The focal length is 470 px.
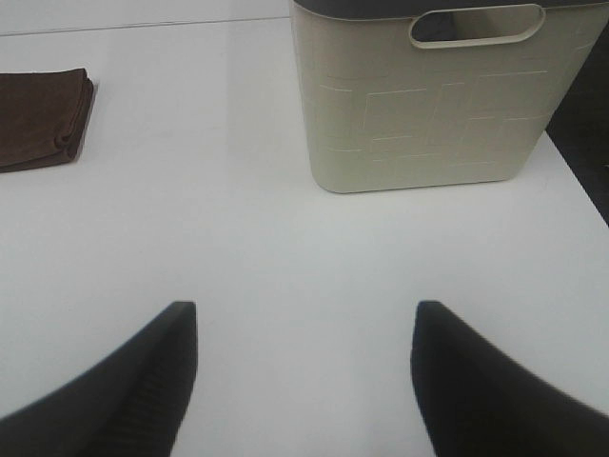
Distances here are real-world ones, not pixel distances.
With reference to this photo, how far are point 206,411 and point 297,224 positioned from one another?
18.1cm

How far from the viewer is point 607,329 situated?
1.248ft

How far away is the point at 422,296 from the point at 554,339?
0.103 meters

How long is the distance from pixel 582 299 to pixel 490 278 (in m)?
0.073

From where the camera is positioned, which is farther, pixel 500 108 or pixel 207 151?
pixel 207 151

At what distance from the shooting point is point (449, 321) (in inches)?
4.16

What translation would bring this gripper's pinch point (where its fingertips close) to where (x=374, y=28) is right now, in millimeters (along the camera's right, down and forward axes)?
(46, -153, 197)

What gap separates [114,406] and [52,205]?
455mm

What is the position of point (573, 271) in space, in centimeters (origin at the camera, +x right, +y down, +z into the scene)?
(23.1, 5.1, 41.4)

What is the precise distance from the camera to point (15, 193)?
479 millimetres

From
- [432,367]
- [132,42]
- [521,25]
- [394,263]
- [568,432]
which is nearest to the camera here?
[568,432]

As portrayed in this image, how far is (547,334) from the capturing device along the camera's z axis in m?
0.379

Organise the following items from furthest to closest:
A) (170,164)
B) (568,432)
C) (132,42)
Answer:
(132,42) → (170,164) → (568,432)

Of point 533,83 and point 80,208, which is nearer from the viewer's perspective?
point 533,83

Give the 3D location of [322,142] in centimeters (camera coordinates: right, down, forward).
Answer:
(1.5, -6.2, 42.1)

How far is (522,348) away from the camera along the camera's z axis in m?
0.371

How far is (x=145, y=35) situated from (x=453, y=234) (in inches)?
19.93

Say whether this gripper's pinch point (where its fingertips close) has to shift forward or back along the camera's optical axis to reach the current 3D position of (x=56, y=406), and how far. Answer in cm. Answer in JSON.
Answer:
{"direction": "back", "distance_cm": 4.8}

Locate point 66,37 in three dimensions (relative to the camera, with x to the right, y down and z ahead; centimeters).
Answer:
(-33.5, -24.5, 67.5)

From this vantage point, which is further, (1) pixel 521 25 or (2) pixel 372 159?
(2) pixel 372 159

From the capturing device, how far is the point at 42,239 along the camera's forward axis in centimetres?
44.3

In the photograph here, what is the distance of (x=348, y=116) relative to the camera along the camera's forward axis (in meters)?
0.387

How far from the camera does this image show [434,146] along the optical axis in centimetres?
42.2

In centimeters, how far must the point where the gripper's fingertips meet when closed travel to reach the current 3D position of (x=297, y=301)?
28.2

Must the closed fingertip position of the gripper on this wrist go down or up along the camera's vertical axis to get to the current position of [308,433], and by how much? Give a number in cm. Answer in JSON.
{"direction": "down", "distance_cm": 12.4}

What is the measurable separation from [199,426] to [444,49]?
318 mm

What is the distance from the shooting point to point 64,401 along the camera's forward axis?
0.073 metres
